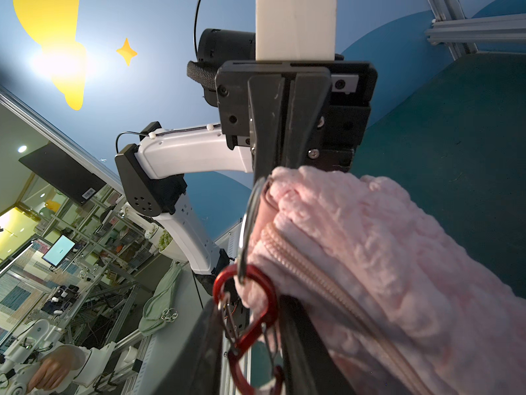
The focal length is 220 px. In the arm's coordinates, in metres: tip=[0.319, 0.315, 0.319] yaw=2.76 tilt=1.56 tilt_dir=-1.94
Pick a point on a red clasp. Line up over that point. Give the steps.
Red clasp: pixel (268, 317)
Going straight down, the gripper lands at: (247, 317)
Error right in the image: about 0.010 m
Error up in the image: about -0.004 m
Image right, in the arm's axes = (cos(yaw), sin(yaw)) = (cos(2.76), sin(2.76)) = (-0.928, 0.372)
Image up, in the arm's axes = (-sin(yaw), cos(yaw)) = (-0.372, -0.928)
Move = error right * image right + error up * image up = 0.010 * (-0.928, 0.372) + (-0.004) * (-0.372, -0.928) = (-0.008, 0.007) m
New position = tip + move = (0.319, 0.315) + (-0.008, 0.007) = (0.311, 0.322) m
Distance to move = sqrt((-0.008)^2 + 0.007^2) = 0.011 m
Lined up before moving (within 0.02 m)? 0.011 < 0.02, so yes
